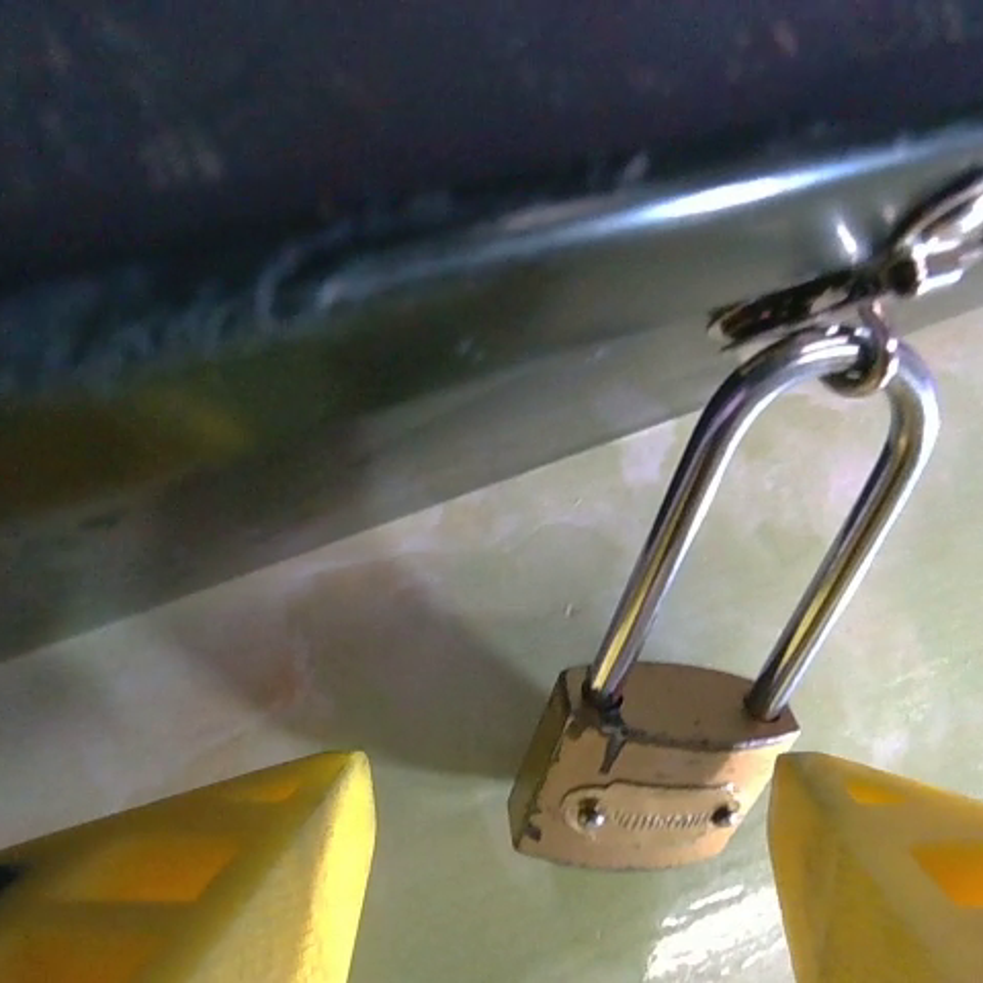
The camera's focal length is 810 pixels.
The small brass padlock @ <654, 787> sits 0.4 inches from the gripper's fingertips.
